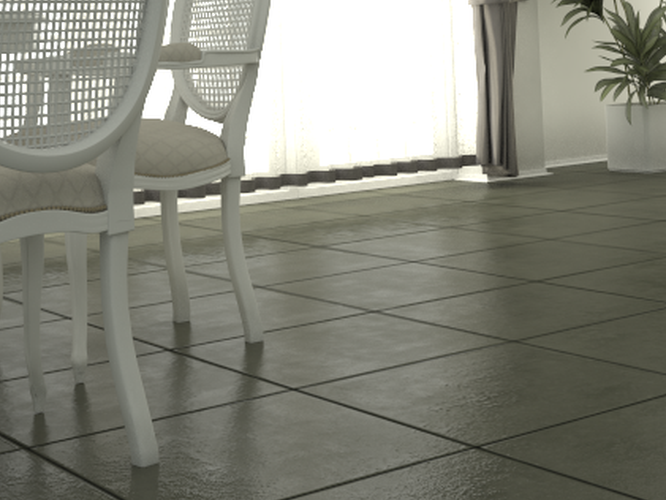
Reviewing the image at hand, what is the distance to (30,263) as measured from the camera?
2978mm

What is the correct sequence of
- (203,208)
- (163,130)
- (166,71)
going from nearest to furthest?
(163,130)
(166,71)
(203,208)

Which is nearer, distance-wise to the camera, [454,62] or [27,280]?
[27,280]

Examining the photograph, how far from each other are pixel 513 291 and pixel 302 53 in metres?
2.66

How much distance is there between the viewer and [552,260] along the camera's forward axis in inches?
181

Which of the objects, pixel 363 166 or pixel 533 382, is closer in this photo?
pixel 533 382

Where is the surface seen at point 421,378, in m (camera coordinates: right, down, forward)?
(0.19, 0.27, 3.12)

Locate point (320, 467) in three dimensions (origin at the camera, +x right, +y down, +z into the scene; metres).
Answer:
(-0.02, 0.37, 2.53)

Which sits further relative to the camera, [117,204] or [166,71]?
[166,71]

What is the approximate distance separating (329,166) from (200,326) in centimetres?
281

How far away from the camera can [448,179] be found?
7.41 meters

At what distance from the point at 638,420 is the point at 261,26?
55.9 inches

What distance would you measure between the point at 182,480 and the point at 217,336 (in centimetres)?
121

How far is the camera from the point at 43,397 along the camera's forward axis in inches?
120

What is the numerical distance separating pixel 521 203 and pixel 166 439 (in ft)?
12.0

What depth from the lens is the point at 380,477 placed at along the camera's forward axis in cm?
246

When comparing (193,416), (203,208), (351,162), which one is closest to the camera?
(193,416)

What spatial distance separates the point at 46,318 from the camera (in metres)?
4.11

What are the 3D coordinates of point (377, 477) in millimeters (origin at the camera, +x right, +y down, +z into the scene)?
(78, 374, 2456)

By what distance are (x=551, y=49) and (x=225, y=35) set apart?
14.5ft

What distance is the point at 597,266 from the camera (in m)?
4.43

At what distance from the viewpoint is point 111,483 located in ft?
8.30

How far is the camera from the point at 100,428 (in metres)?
2.90
